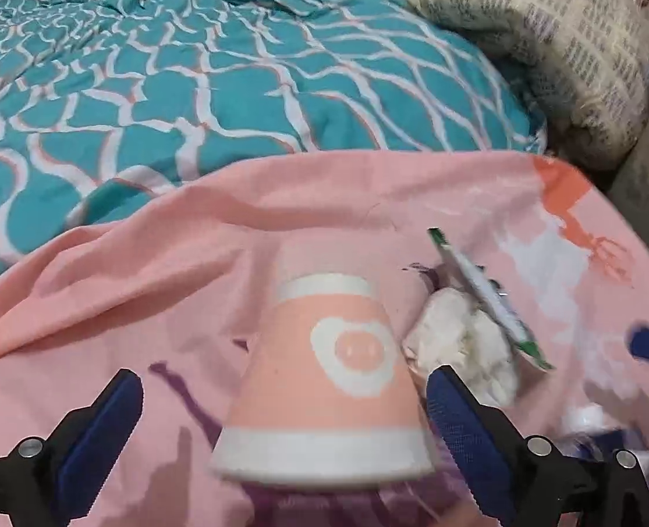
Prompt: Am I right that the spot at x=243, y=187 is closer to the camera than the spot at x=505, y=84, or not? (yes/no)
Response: Yes

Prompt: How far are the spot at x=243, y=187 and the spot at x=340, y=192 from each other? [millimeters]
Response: 67

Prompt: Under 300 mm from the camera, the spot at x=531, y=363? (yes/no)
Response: Yes

